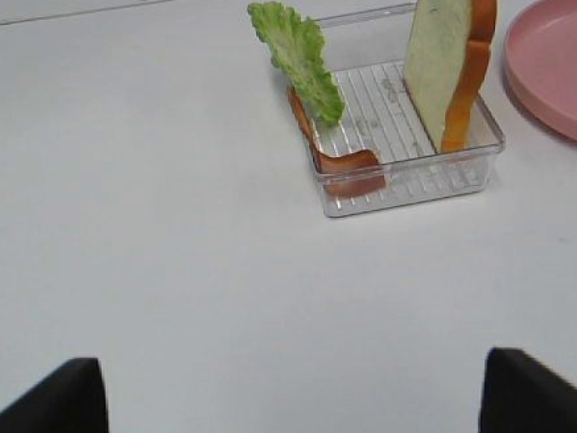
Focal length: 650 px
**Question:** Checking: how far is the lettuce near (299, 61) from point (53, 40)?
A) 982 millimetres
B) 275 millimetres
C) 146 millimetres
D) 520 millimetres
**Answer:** B)

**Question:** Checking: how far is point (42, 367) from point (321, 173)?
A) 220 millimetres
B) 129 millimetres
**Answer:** A)

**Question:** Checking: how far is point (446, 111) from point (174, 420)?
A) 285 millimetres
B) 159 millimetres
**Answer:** A)

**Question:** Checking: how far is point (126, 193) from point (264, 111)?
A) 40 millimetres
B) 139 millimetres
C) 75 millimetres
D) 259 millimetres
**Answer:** B)

